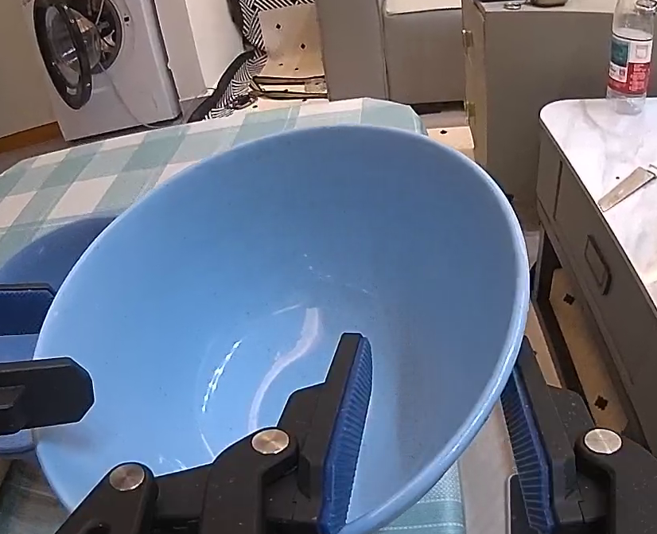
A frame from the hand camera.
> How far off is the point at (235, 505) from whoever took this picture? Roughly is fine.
70 mm
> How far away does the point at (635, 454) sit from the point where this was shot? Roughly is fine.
66 mm
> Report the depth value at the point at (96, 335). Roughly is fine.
172 mm
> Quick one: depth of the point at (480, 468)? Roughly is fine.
641 mm
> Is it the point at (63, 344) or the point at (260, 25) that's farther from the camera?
the point at (260, 25)
